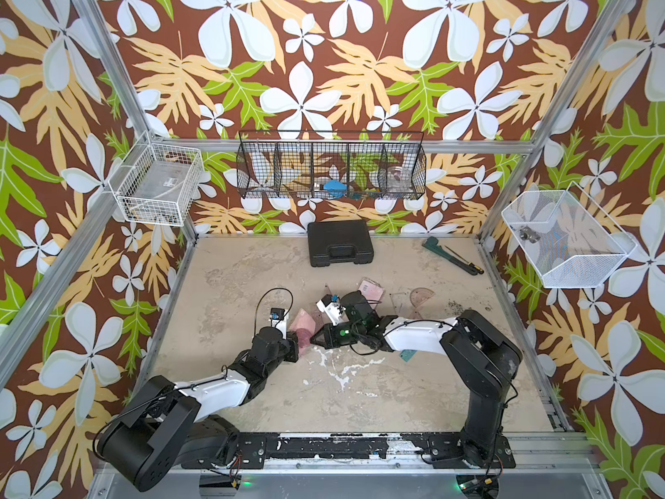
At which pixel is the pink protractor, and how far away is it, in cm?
(418, 295), 105.3 cm
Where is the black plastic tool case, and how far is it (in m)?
(329, 241), 1.171 m
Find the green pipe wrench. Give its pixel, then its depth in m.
(431, 243), 1.195 m
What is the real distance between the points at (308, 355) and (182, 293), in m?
0.503
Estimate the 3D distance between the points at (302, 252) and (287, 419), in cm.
58.8
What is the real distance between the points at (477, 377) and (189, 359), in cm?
77.7
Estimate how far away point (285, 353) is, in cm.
79.3
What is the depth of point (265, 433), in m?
0.787
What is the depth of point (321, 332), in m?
0.864
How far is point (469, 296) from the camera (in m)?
1.052
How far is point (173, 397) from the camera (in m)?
0.481
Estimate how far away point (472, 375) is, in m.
0.501
